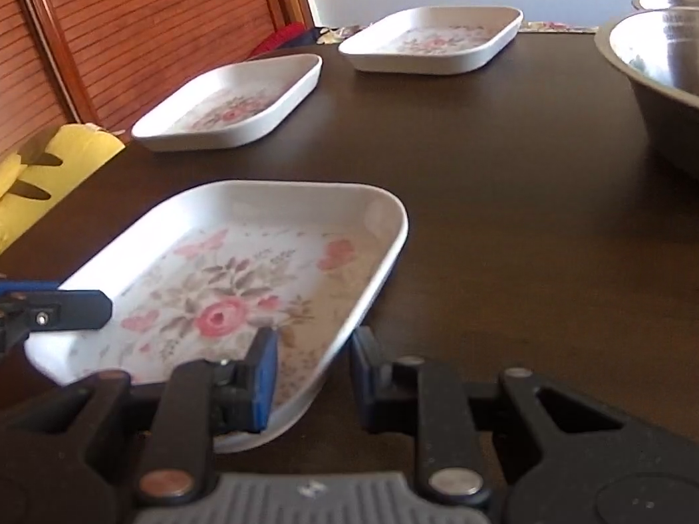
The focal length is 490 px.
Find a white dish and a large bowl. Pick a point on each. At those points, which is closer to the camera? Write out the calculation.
White dish: at (228, 106), depth ≈ 42.8 cm
Large bowl: at (697, 82), depth ≈ 23.1 cm
Depths: 23.1 < 42.8
Answer: large bowl
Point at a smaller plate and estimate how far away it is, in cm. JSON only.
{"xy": [423, 28], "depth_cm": 47.2}
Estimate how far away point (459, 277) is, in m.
0.192
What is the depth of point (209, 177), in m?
0.329
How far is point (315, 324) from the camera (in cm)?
16.2
